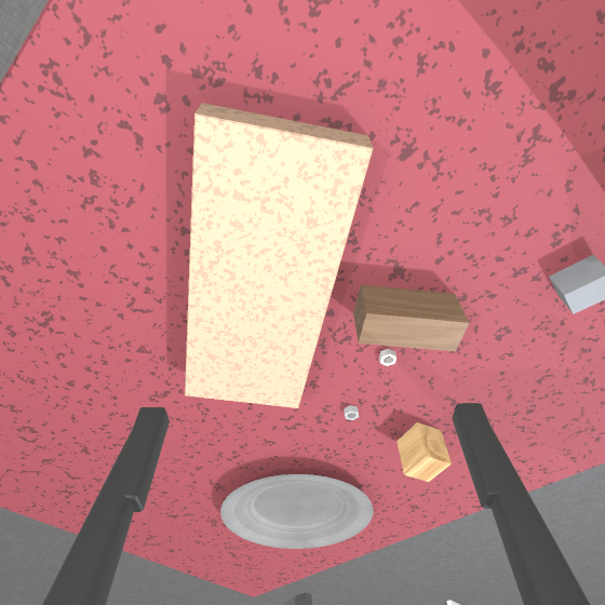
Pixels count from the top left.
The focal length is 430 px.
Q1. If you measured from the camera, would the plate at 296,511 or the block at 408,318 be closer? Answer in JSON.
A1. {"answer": "block"}

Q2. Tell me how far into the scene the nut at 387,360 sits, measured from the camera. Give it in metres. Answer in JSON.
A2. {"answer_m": 0.368}

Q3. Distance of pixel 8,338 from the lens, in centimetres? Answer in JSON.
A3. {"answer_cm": 35.2}

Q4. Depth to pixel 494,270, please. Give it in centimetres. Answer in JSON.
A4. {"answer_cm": 31.6}

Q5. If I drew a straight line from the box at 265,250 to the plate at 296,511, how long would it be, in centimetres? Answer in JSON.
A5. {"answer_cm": 38.3}

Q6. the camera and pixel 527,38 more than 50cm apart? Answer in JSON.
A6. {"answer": false}

